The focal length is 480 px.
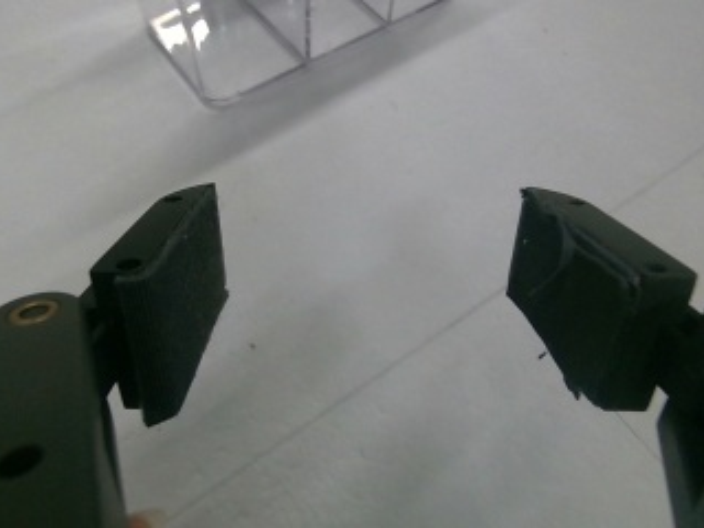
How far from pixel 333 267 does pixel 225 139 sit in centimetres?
6.3

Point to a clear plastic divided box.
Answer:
(271, 38)

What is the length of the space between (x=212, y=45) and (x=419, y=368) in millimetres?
151

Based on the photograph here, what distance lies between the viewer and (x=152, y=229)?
0.086m

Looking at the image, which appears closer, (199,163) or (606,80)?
(199,163)

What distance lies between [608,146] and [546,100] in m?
0.030

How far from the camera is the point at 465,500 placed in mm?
123

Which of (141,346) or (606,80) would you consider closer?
(141,346)

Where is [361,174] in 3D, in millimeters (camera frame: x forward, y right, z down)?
(168, 3, -31)

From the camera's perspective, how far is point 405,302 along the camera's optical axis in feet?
0.482

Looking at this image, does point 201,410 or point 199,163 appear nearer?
point 201,410

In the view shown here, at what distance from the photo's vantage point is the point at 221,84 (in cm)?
18.2

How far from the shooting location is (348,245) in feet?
0.506

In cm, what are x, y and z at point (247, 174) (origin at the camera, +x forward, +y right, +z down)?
(16.3, -3.6, -3.1)

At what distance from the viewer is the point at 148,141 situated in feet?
0.546

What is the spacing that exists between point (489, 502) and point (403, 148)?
0.383ft

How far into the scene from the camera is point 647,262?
0.253 feet

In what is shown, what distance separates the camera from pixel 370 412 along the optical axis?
13.1cm
